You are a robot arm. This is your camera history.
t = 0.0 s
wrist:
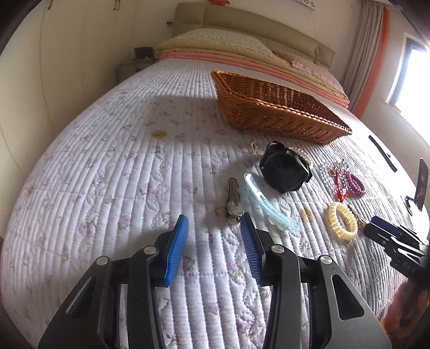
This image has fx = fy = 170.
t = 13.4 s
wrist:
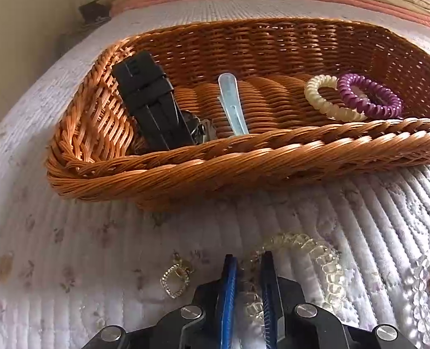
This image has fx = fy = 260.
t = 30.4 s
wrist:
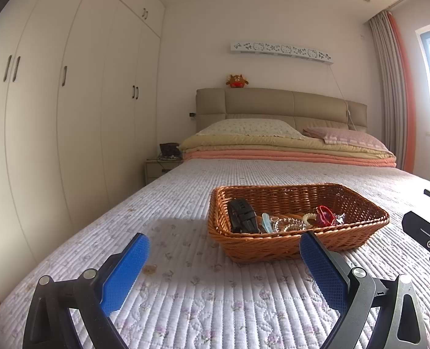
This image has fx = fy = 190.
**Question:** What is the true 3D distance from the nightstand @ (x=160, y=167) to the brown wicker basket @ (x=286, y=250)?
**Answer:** 65.2 inches

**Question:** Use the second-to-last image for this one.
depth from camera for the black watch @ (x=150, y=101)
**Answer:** 4.8 inches

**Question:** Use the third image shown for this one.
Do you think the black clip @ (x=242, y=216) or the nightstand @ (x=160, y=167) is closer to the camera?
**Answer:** the black clip

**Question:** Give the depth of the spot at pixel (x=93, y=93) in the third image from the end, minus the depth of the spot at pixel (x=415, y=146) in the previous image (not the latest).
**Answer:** 34.1 inches

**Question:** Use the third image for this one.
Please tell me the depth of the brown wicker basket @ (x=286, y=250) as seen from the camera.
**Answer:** 8.6 inches

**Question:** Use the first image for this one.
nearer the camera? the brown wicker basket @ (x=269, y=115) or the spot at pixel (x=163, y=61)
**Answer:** the brown wicker basket @ (x=269, y=115)

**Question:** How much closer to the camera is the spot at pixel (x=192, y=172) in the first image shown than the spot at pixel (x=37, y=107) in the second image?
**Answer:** 4.6 inches

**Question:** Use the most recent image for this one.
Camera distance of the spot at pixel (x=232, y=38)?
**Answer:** 67.2 inches

